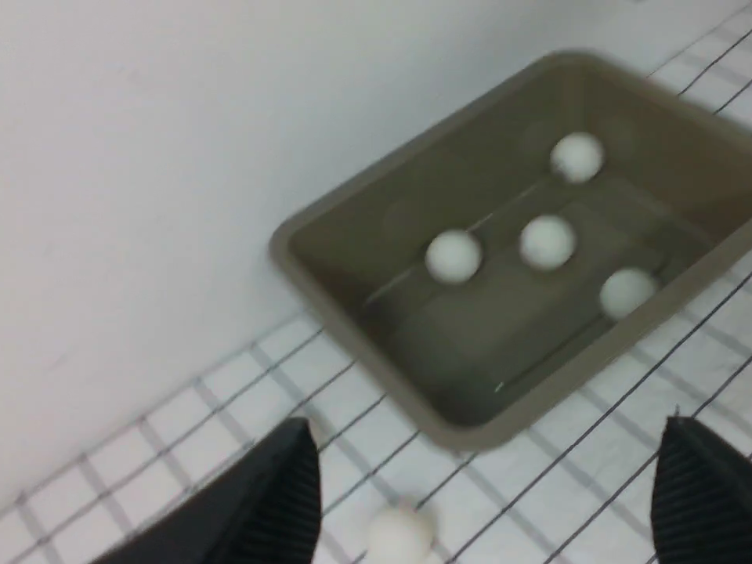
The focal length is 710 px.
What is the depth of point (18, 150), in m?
0.368
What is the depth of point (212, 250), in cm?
49.8
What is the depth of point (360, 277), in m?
0.490
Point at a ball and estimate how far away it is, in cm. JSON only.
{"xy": [549, 236], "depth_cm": 46.5}
